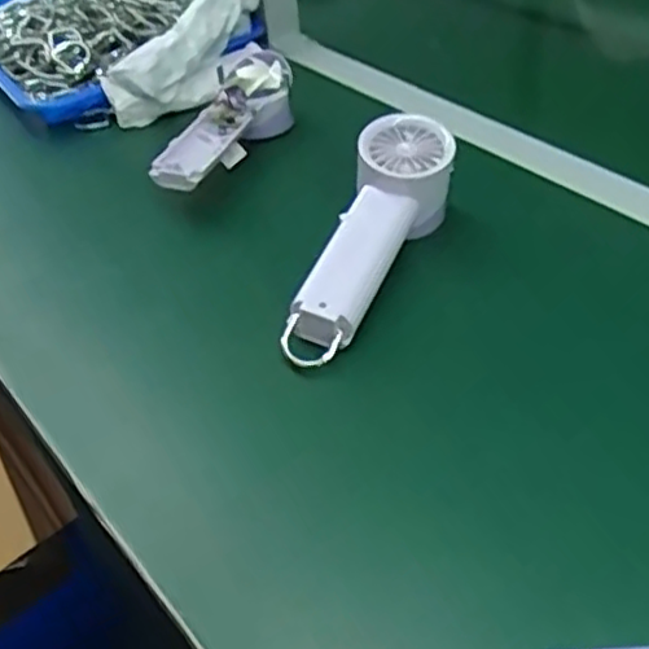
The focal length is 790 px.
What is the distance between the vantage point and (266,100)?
649 mm

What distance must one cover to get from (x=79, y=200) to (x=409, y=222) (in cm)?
32.9

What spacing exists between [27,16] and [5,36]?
3.1cm

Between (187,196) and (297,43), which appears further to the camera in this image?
(297,43)

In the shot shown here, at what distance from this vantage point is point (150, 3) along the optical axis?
81.3cm

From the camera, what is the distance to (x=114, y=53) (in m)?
0.762

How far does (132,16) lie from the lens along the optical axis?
31.35 inches

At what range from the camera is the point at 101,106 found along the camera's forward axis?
722mm

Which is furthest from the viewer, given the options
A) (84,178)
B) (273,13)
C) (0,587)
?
(273,13)

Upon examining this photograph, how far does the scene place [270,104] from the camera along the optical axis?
0.652 metres

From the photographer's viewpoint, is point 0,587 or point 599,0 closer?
point 0,587

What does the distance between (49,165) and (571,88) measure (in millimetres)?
694

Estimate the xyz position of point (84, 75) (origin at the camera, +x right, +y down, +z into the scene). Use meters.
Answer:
(-0.231, -0.239, 0.759)

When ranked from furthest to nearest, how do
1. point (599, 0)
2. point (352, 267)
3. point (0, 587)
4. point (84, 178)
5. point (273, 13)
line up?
point (599, 0) → point (273, 13) → point (84, 178) → point (0, 587) → point (352, 267)

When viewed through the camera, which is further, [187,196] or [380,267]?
[187,196]

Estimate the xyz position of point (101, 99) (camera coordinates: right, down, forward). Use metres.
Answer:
(-0.203, -0.205, 0.717)

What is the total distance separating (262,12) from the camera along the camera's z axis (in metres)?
0.774

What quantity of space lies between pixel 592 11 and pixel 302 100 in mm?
572

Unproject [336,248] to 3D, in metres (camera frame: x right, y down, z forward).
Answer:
(0.007, -0.048, 0.495)

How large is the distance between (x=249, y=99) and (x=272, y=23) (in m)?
0.190

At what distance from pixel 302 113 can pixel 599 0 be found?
0.579m

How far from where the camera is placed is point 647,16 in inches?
39.61

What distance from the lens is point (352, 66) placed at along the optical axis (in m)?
0.848
